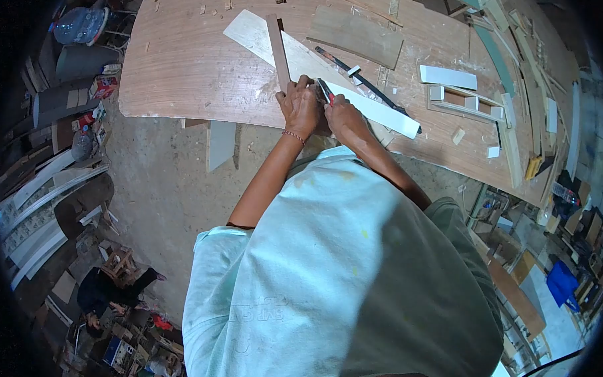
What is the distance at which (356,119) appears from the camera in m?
0.331

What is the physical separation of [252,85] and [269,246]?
37.7cm

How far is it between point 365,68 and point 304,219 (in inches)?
14.88

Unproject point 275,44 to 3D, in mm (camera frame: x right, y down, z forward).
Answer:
(-61, -314, 363)

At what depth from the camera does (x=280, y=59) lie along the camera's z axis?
0.377 m

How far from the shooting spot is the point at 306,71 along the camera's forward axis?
389 mm

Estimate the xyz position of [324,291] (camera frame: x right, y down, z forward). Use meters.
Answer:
(0.022, 0.099, 0.178)

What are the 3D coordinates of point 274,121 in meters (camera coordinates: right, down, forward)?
(-0.064, -0.154, 0.455)

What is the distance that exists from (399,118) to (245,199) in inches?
14.69

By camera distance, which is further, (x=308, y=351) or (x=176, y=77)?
(x=176, y=77)

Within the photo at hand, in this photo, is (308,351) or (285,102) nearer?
(308,351)

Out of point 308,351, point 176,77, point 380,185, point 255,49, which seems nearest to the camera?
point 308,351

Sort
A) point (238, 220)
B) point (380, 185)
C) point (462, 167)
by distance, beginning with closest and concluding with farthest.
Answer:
point (380, 185)
point (238, 220)
point (462, 167)

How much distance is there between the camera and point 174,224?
1.528 metres

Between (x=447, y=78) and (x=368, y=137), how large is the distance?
326 millimetres

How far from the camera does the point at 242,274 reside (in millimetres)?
197

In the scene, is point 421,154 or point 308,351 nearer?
point 308,351

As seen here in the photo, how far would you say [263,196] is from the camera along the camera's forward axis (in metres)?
0.318

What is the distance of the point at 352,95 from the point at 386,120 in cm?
9.6

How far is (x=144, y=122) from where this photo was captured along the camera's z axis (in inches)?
47.36

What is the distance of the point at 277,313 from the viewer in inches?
6.36

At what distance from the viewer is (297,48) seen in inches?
14.62

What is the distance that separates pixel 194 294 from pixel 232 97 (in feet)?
1.372
